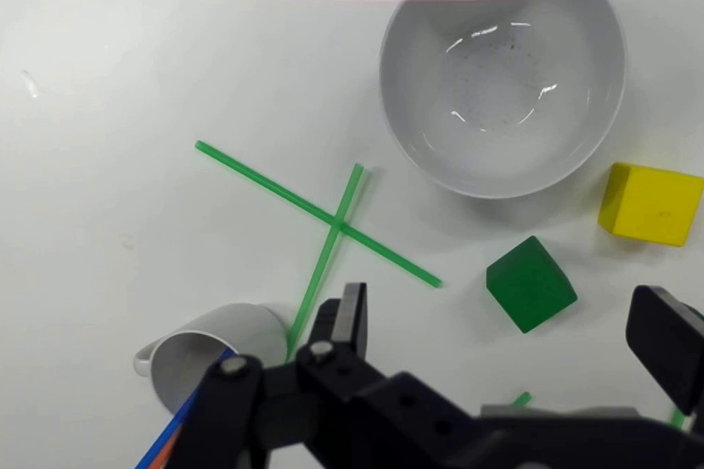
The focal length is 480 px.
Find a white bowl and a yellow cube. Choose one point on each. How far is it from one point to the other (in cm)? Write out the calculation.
White bowl: pixel (443, 172), depth ≈ 34.1 cm
Yellow cube: pixel (657, 206), depth ≈ 33.2 cm
Gap across the image ≈ 14.9 cm
Depth gap = 34.1 - 33.2 = 0.9 cm
Total distance = √(gap across the image² + depth gap²) = √(14.9² + 0.9²) = 14.9 cm
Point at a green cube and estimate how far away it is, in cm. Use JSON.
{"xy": [530, 284], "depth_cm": 36.2}
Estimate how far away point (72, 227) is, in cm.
47.9
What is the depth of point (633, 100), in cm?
36.3
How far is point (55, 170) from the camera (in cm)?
46.7
